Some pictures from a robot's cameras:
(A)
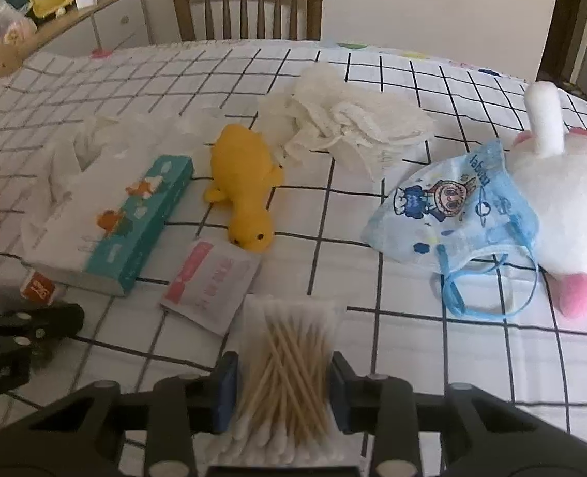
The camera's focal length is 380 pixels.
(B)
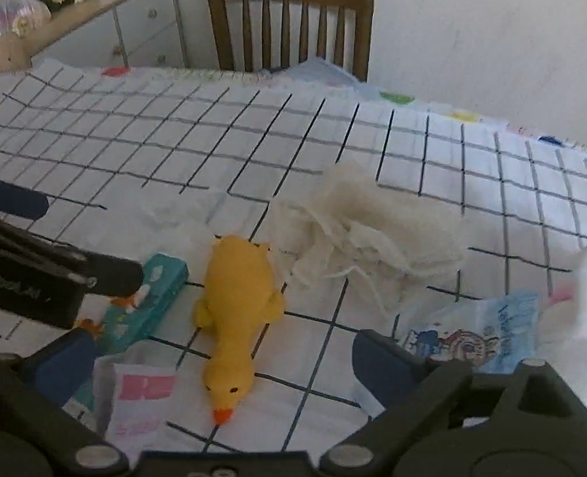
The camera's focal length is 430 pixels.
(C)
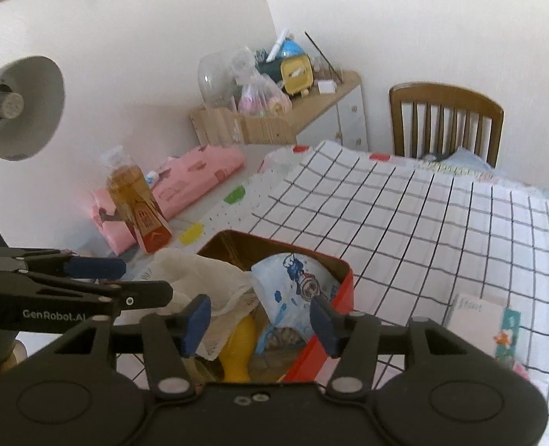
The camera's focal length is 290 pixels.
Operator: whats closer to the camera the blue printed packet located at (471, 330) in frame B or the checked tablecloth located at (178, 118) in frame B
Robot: the blue printed packet
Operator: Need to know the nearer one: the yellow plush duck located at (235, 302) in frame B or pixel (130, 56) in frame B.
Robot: the yellow plush duck located at (235, 302) in frame B
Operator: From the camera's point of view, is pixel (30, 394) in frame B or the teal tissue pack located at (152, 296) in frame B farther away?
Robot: the teal tissue pack located at (152, 296) in frame B
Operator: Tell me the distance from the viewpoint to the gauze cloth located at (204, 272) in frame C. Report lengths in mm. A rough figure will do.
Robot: roughly 268 mm
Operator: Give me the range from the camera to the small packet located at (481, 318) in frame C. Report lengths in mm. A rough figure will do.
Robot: roughly 232 mm
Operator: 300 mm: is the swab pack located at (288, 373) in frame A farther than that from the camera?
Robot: nope
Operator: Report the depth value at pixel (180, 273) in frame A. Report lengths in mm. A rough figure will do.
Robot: roughly 210 mm
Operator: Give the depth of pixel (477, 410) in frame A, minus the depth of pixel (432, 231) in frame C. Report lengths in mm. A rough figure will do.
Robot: -299 mm
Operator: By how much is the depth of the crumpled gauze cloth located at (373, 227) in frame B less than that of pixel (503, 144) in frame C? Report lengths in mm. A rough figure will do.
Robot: 601 mm
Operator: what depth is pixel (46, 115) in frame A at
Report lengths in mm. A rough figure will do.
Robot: roughly 389 mm
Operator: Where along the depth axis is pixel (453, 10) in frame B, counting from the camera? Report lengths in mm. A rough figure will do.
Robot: roughly 934 mm
